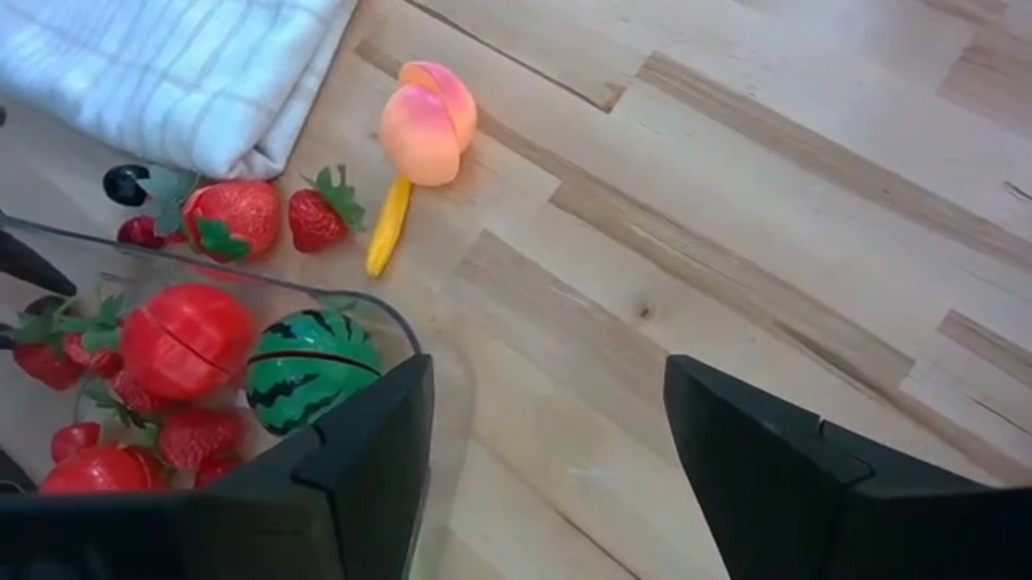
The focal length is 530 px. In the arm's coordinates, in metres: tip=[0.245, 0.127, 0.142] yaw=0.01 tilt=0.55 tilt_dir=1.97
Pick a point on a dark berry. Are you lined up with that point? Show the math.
Dark berry: at (123, 190)
Where the gripper would land: (607, 369)
Error right in the image ≈ -0.279 m
Error up in the image ≈ 0.102 m
Image right, in the arm's axes = (cos(yaw), sin(yaw)) = (cos(0.01), sin(0.01)) = (1.000, 0.010)
Image up, in the arm's axes = (-sin(yaw), cos(yaw)) = (-0.010, 1.000)
Move = error right × image right + error up × image up = -0.279 × (1.000, 0.010) + 0.102 × (-0.010, 1.000) = (-0.280, 0.099) m
New position = tip + move = (0.245, 0.127) + (-0.280, 0.099) = (-0.035, 0.226) m
Distance to move = √((-0.280)² + 0.099²) = 0.297 m
Lined up (within 0.02 m)? 0.297 ≥ 0.02, so no
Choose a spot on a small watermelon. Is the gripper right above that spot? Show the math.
Small watermelon: at (313, 363)
Where the gripper would land: (607, 369)
Error right in the image ≈ -0.120 m
Error up in the image ≈ 0.001 m
Image right, in the arm's axes = (cos(yaw), sin(yaw)) = (cos(0.01), sin(0.01)) = (1.000, 0.010)
Image up, in the arm's axes = (-sin(yaw), cos(yaw)) = (-0.010, 1.000)
Move = error right × image right + error up × image up = -0.120 × (1.000, 0.010) + 0.001 × (-0.010, 1.000) = (-0.120, 0.000) m
New position = tip + move = (0.245, 0.127) + (-0.120, 0.000) = (0.125, 0.127) m
Distance to move = √((-0.120)² + 0.000²) = 0.120 m
Lined up (within 0.02 m)? 0.120 ≥ 0.02, so no
